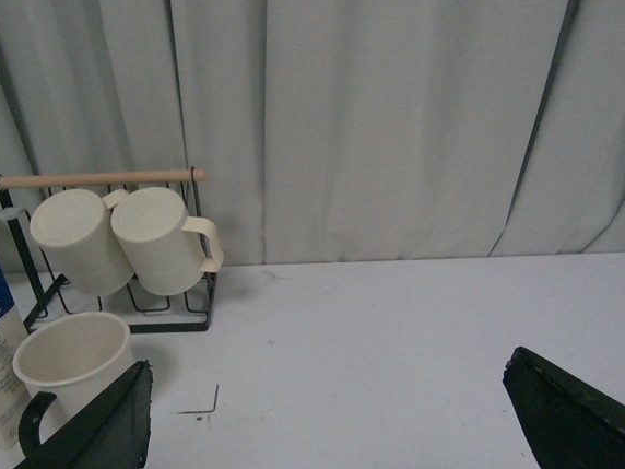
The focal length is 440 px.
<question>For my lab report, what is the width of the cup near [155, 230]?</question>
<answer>8.5 cm.</answer>
